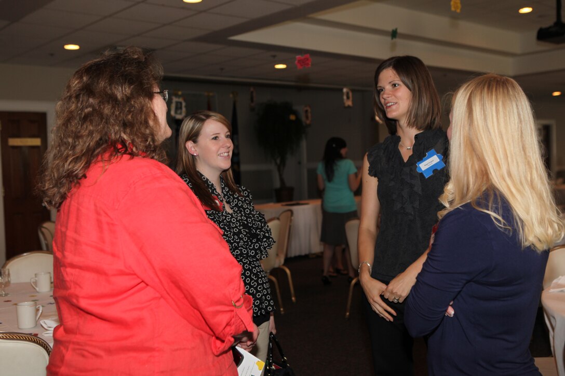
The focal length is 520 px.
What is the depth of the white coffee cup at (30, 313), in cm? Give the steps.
Opposite edges: (29, 301), (29, 329)
Real size: about 11.9 cm
Size in pixels = 329 - 301 = 28 px
Depth = focal length * real size / size in pixels = 520 * 11.9 / 28 = 221.0 cm
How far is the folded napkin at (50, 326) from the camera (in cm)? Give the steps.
Opposite edges: (39, 323), (58, 323)
Real size: about 8.2 cm
Size in pixels = 58 - 39 = 19 px
Depth = focal length * real size / size in pixels = 520 * 8.2 / 19 = 224.4 cm
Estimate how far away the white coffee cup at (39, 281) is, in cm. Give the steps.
Opposite edges: (30, 282), (51, 282)
Real size: about 11.6 cm
Size in pixels = 51 - 30 = 21 px
Depth = focal length * real size / size in pixels = 520 * 11.6 / 21 = 287.2 cm
